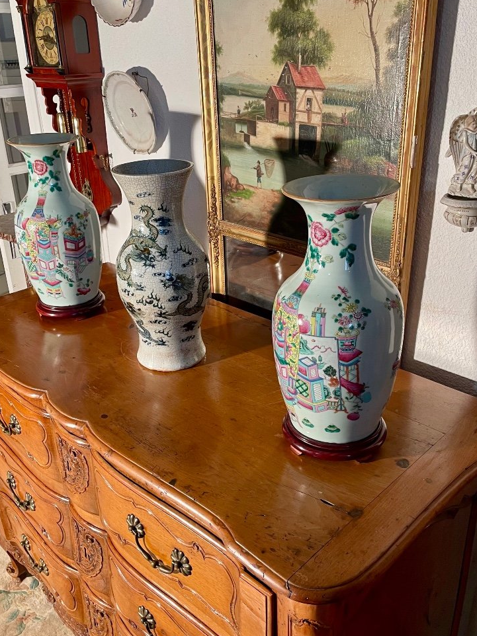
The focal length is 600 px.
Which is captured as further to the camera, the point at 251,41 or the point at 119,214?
the point at 119,214

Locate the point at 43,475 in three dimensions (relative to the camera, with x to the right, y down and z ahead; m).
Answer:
(-0.50, 0.41, 1.54)

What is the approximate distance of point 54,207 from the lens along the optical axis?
155cm

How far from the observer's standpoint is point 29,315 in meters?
1.71

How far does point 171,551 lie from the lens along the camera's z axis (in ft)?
3.70

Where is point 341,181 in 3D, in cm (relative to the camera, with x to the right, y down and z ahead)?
(18, -24, 109)

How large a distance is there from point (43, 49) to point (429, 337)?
1472 mm

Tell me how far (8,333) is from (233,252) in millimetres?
647

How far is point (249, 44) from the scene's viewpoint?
1.41m

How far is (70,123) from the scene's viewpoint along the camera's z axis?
1.96 m

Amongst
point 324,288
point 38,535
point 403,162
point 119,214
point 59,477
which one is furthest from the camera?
point 119,214

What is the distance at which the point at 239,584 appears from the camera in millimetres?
966

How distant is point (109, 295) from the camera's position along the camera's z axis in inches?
71.0

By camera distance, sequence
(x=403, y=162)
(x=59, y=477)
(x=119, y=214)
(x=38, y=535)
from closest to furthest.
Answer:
(x=403, y=162), (x=59, y=477), (x=38, y=535), (x=119, y=214)

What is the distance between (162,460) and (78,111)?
1271 mm

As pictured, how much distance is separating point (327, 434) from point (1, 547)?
1638 mm

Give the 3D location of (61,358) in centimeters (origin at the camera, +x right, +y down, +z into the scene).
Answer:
(-43, 10, 147)

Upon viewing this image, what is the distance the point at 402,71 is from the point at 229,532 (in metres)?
0.90

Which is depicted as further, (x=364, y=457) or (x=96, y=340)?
(x=96, y=340)

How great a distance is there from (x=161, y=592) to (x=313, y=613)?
490mm

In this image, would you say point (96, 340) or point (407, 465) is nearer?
point (407, 465)

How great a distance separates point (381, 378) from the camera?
103 cm

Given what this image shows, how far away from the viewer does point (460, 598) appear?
4.61 ft
